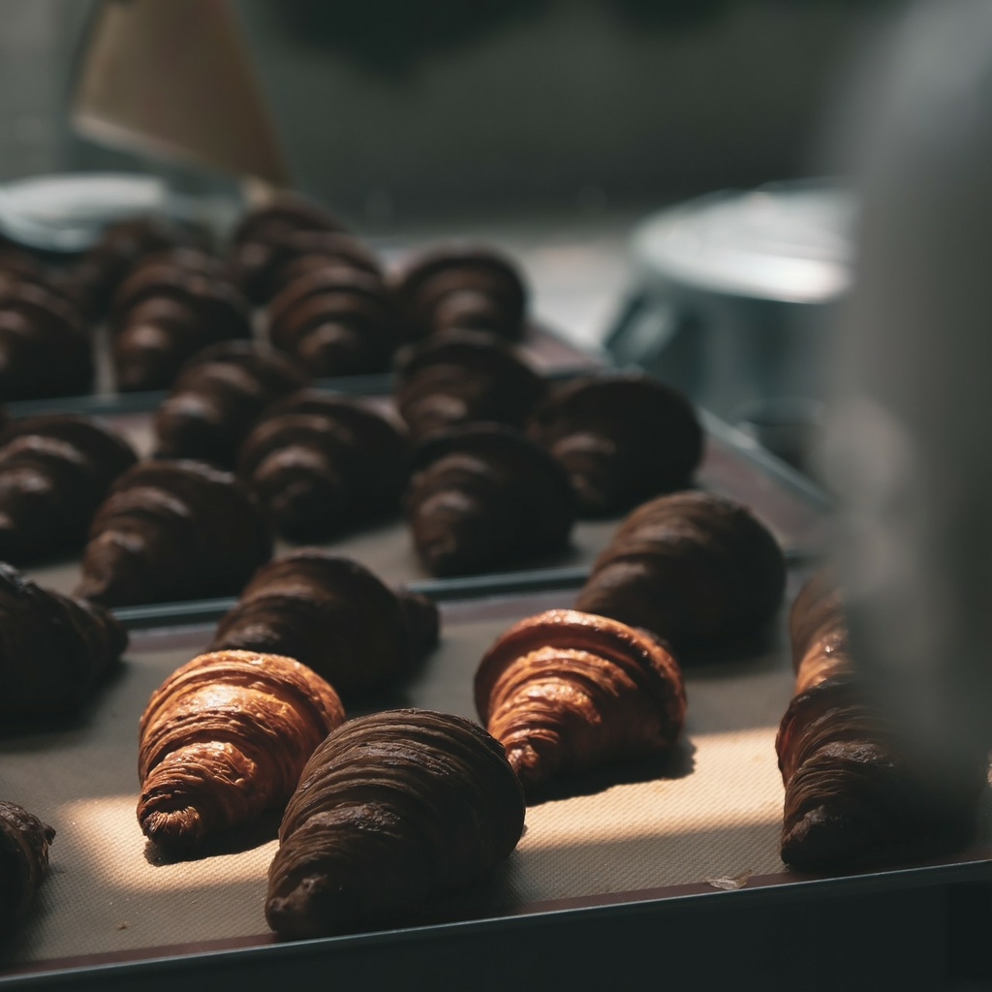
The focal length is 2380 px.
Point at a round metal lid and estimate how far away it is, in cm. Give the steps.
Location: (756, 242)
Edge pixels: (631, 248), (852, 238)
Size in the image = √((852 - 631)² + (248 - 238)²) = 221 px
True size ≈ 18.0 cm
Distance = focal length × true size / size in the image = 2380 × 18.0 / 221 = 193.8 cm
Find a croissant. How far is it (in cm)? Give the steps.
Location: (391, 822)
Edge pixels: (264, 910), (501, 747)
Size in the image = √((501 - 264)² + (910 - 747)²) = 288 px
True size ≈ 10.3 cm
Distance = focal length × true size / size in the image = 2380 × 10.3 / 288 = 85.1 cm
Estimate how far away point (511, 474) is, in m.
1.14
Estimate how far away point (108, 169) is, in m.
1.80
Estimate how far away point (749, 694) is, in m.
1.00
